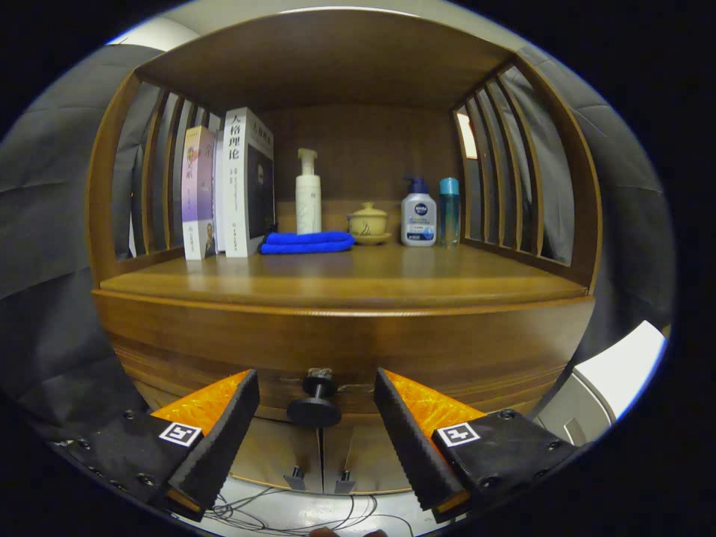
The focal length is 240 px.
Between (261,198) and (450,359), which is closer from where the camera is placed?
(450,359)

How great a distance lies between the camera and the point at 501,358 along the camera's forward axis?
162 millimetres

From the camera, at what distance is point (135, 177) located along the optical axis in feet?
1.730

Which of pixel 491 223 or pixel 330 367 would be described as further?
pixel 491 223

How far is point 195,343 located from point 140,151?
36.86 inches

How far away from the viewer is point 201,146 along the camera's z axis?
0.863 feet

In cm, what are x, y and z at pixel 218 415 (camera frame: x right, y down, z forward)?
(-5.7, 7.3, 7.3)

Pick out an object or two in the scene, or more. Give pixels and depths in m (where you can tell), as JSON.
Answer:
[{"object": "white pump bottle", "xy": [308, 195], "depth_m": 0.385}, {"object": "countertop", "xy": [331, 280], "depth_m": 0.204}, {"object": "round dark knob", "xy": [315, 406]}, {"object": "squat pump bottle", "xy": [418, 215], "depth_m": 0.407}, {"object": "teal bottle", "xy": [449, 209], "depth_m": 0.409}, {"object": "small lidded pot", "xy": [368, 221], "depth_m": 0.408}]

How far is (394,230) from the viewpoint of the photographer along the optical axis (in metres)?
0.492

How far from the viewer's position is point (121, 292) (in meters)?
0.151

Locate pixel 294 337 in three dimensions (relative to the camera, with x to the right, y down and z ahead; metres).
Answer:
(-0.041, 0.053, 0.152)

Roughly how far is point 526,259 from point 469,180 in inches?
9.92

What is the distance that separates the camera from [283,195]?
1.559ft

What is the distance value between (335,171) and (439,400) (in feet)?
1.610

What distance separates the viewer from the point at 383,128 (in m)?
0.451

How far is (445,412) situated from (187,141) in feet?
1.461

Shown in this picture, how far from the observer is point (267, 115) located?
0.431m

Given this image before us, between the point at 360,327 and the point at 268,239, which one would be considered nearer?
the point at 360,327
